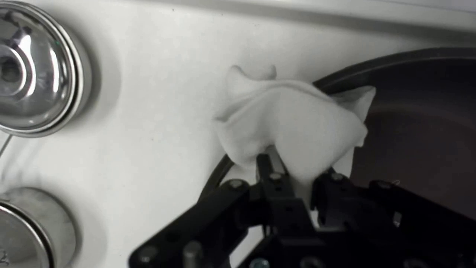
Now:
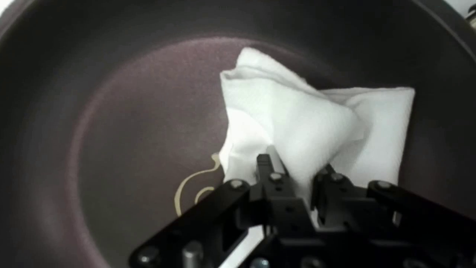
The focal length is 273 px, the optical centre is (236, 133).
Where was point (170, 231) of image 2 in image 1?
on the gripper
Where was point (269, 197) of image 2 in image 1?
on the gripper
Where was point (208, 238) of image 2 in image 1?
on the gripper
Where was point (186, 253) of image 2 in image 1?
on the gripper
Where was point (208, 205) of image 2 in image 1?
on the gripper
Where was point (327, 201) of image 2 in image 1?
on the gripper
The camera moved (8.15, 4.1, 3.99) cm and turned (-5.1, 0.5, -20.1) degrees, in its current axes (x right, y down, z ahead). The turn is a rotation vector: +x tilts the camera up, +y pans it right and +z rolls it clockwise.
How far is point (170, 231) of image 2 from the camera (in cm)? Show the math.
Match in image 1: it moves with the camera, so can't triangulate
Depth ≈ 9.3 cm
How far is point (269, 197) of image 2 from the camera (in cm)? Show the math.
Match in image 1: it moves with the camera, so can't triangulate
Depth ≈ 11.1 cm
